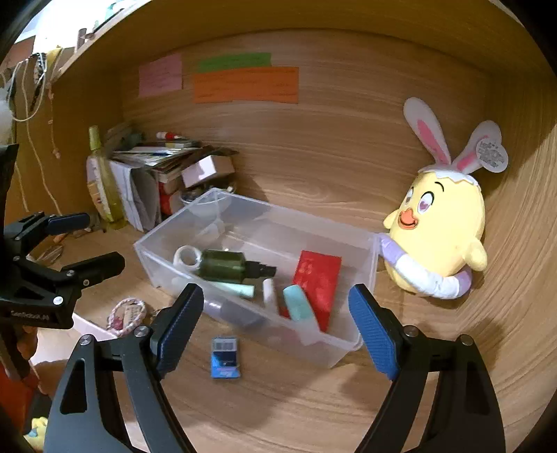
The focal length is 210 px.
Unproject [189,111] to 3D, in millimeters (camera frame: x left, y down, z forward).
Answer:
(172, -244, 364)

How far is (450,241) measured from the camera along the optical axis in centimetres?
18.1

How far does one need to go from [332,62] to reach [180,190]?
13.73 inches

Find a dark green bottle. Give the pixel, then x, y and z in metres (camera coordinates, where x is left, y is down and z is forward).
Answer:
[223,266], at (0.062, 0.042, 0.253)

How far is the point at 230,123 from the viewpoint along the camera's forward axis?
35.7cm

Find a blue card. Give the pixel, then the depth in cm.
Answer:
[225, 357], 18.9 cm

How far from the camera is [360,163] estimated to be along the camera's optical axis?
32.2cm

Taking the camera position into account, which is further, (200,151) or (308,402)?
(200,151)

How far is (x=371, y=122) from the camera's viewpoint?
0.911 ft

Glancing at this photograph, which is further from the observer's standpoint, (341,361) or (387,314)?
(341,361)

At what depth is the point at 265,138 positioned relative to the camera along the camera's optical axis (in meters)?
0.354

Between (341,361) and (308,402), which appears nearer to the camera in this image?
(308,402)

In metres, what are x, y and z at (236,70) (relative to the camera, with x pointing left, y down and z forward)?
(0.065, -0.280, 0.294)

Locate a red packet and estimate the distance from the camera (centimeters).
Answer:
(319,279), 25.8 centimeters

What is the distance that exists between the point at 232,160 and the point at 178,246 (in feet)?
0.669

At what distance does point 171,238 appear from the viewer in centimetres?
26.7

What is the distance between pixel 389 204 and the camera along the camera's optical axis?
13.34 inches

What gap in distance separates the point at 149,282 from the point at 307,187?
0.306 meters

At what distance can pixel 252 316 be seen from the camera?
0.575 feet

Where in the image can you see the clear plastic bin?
[348, 343]

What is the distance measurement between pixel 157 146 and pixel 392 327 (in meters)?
0.438
